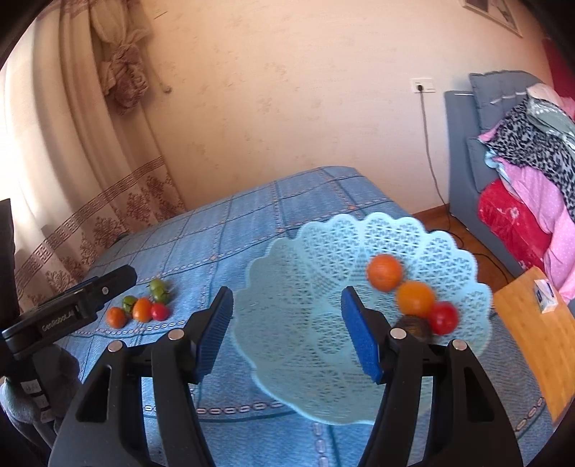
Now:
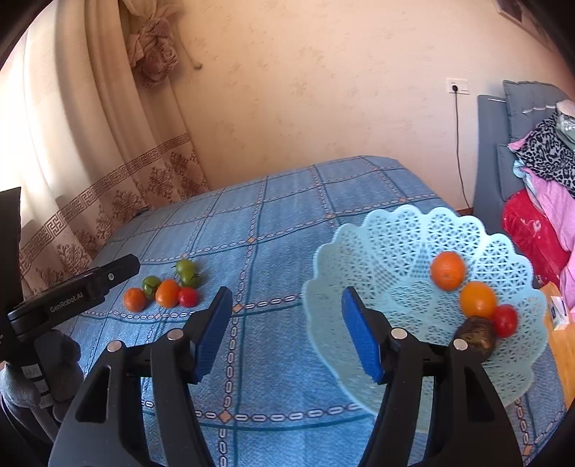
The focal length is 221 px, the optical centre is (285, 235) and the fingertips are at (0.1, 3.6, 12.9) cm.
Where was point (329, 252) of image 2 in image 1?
[262, 265]
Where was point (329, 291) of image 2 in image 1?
[263, 300]
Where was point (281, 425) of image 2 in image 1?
[233, 416]
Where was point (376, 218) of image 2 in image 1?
[310, 230]
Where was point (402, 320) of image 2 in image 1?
[336, 322]
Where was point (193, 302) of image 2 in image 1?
[164, 316]
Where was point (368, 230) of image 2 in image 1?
[302, 241]
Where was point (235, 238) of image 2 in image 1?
[200, 257]
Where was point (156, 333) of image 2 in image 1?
[135, 344]
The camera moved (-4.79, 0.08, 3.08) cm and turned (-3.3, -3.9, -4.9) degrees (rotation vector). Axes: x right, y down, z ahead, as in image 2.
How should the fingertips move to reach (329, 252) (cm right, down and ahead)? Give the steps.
Same point in image 1: (262, 265)
Lens distortion: small
Corrected for the turn = (262, 265) rotated by (3.3, 3.9, 4.9) degrees = (275, 251)
Parallax in x = 275 - 329 = -54 px
Pixels from centre = 275 - 285 = -10 px
Depth = (focal length * move right - pixels from centre * move ahead) / parallax = (221 * (-4.79) - (-10) * 3.08) / (-54) = (-1058.59 - (-30.8)) / (-54) = -1027.79 / (-54) = 19.0 cm
Right of the camera = (x - centre x) * depth / focal length = (329 - 285) * 19.0 / 221 = 3.8 cm
Down from the camera = (y - centre y) * depth / focal length = (252 - 235) * 19.0 / 221 = 1.5 cm
From the fingertips = (right, down, depth) - fingertips = (3.8, 1.5, 19.0) - (0.1, 3.6, 12.9) = (3.7, -2.1, 6.1) cm
If I closed now, would that point be between the fingertips? no
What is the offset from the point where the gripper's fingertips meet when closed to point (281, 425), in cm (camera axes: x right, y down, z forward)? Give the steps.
Same point in image 1: (233, 416)
Lens distortion: too large to triangulate
Estimated depth: about 12.9 cm
Right of the camera: about -0.3 cm
Down from the camera: about 15.2 cm
From the fingertips = (right, down, depth) - fingertips = (-0.3, 15.2, 12.9) - (0.1, 3.6, 12.9) = (-0.4, 11.6, 0.0) cm
If I closed now, would that point be between the fingertips? no
